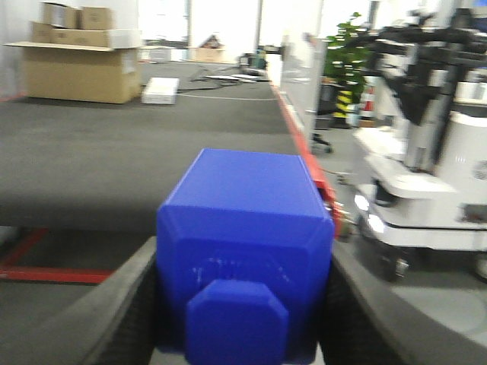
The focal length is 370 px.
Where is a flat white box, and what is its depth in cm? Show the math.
Pixel: (160, 90)
Endpoints: (143, 91), (176, 91)
Apparent span = 176 − 143 = 33 px
Physical span ≈ 16.0 cm
Distance = focal length × physical span ÷ apparent span = 370 × 16.0 ÷ 33 = 179.4 cm
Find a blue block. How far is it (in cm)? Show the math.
Pixel: (243, 206)
Endpoints: (156, 255), (330, 259)
Apparent span = √((330 − 156)² + (259 − 255)²) = 174 px
Physical span ≈ 4.6 cm
Distance = focal length × physical span ÷ apparent span = 370 × 4.6 ÷ 174 = 9.8 cm
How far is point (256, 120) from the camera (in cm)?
158.8
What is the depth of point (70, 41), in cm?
167.0
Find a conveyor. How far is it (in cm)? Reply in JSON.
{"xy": [115, 168], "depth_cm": 97.7}
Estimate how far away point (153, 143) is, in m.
1.196
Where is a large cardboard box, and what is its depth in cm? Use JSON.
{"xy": [77, 72], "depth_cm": 167.4}
